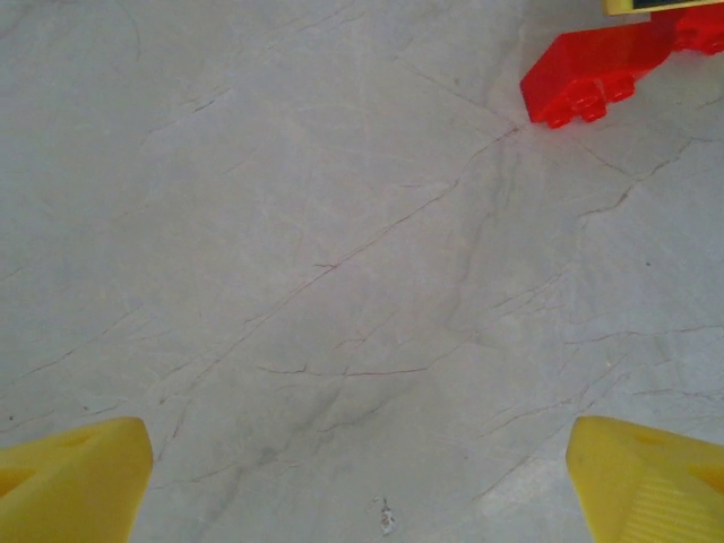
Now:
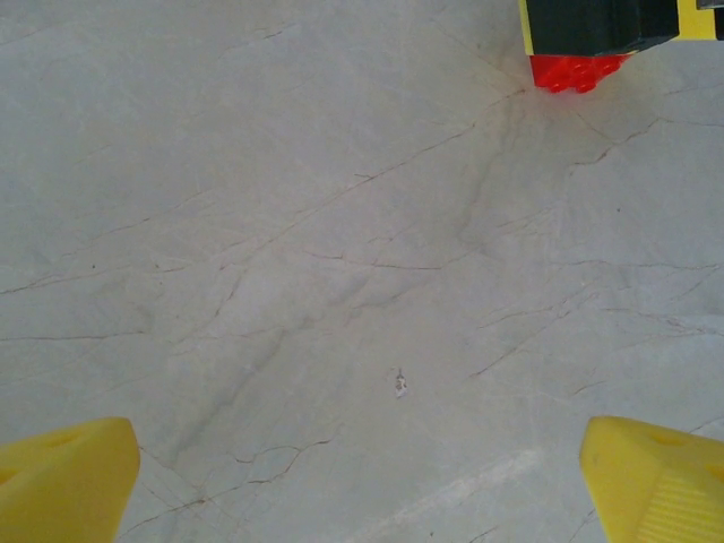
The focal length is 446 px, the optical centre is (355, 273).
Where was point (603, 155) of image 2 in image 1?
[623, 197]
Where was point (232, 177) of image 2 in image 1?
[167, 288]
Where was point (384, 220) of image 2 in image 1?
[353, 317]
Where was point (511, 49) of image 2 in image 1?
[498, 79]
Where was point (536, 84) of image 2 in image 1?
[532, 119]
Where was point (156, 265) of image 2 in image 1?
[85, 406]
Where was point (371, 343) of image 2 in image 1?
[348, 471]
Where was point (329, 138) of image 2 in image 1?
[280, 224]
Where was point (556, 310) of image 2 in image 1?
[575, 402]
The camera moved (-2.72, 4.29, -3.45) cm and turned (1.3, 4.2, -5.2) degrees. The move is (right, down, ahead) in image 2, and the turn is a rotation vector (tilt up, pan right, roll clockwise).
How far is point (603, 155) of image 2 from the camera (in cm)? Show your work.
Match in image 1: (623, 197)
Lens distortion: small
Without the rotation = (623, 197) rotated by (-1.3, -4.2, 5.2) degrees = (585, 232)
Shift in y = 232 - 155 = 77 px
Pixels from centre = 232 - 273 = -41 px
Depth = (focal length × move down - pixels from centre × move ahead) / shift = (446 × 4.29 - (-41) × (-3.45)) / 77 = (1913.34 - 141.45) / 77 = 1771.89 / 77 = 23.0 cm
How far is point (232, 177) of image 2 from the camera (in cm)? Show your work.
Match in image 1: (167, 288)
Lens distortion: small
Without the rotation = (167, 288) rotated by (-1.3, -4.2, 5.2) degrees = (126, 280)
Shift in x = 126 - 232 = -106 px
Pixels from centre = 126 - 355 = -229 px
Depth = (focal length × move right - pixels from centre × move ahead) / shift = (446 × (-2.72) - (-229) × (-3.45)) / (-106) = (-1213.12 - 790.05) / (-106) = -2003.17 / (-106) = 18.9 cm
